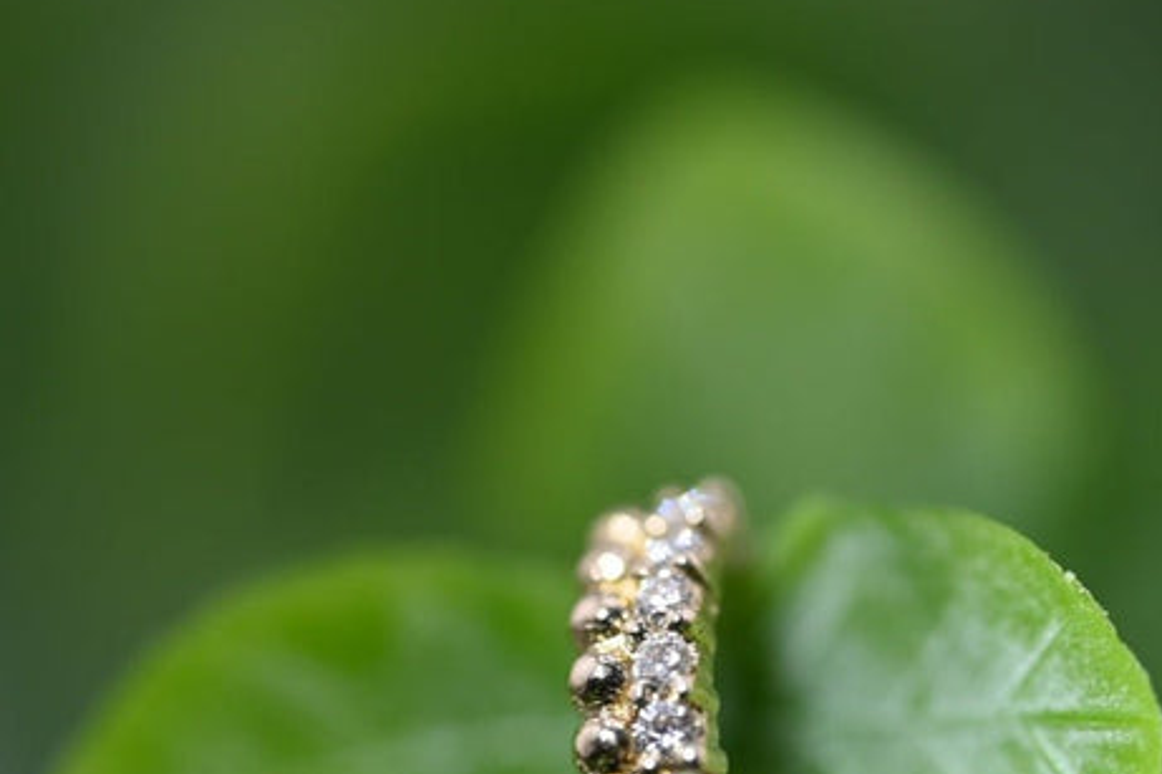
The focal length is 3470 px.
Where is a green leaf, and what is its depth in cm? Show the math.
Pixel: (780, 329)
Endpoints: (507, 334), (1067, 329)
Span in the image = √((1067 - 507)² + (334 - 329)²) = 560 px
Real span ≈ 1.2 cm
Distance from the camera = focal length × real span / span in the image = 3470 × 1.2 / 560 = 7.4 cm
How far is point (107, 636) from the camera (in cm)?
8.6
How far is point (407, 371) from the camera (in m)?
0.08
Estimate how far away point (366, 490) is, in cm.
8.3
